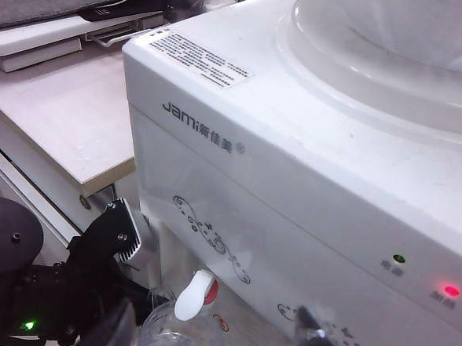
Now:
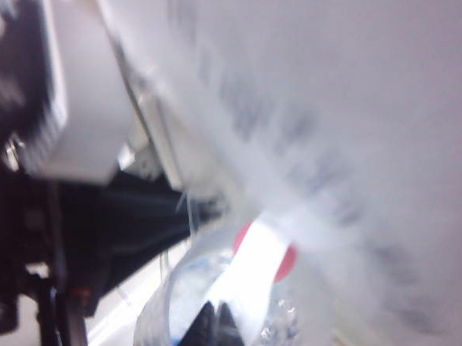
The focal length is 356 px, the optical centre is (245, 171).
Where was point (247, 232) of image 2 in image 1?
[196, 274]
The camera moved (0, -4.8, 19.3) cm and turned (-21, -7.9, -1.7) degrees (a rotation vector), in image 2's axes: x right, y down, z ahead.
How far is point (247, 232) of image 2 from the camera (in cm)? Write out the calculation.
In image 1: (196, 274)
Lens distortion: small
Corrected for the turn = (196, 274) rotated by (21, 7.9, 1.7) degrees = (246, 140)
Disparity in y = 140 - 232 = -92 px
Pixels from centre = 140 - 171 = -31 px
Depth = (focal length * move down - pixels from centre * move ahead) / disparity = (356 * (-4.8) - (-31) * 19.3) / (-92) = (-1708.8 - (-598.3)) / (-92) = -1110.5 / (-92) = 12.1 cm
